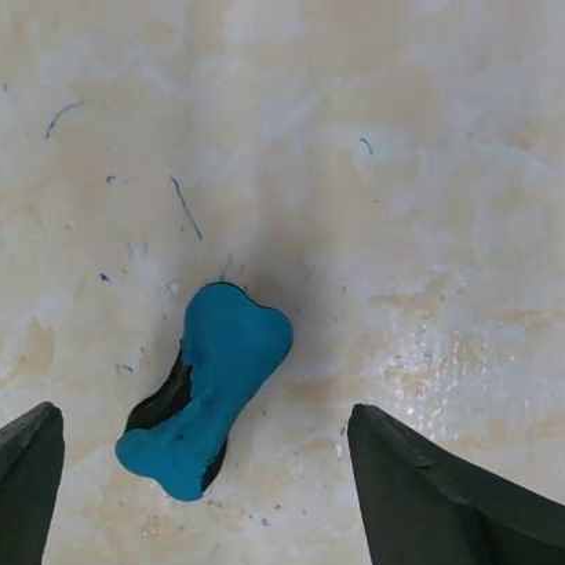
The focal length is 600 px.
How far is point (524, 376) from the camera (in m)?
0.212
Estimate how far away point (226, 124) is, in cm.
20.8
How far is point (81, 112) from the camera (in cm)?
21.0
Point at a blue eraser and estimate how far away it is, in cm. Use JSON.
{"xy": [237, 334], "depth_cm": 19.4}
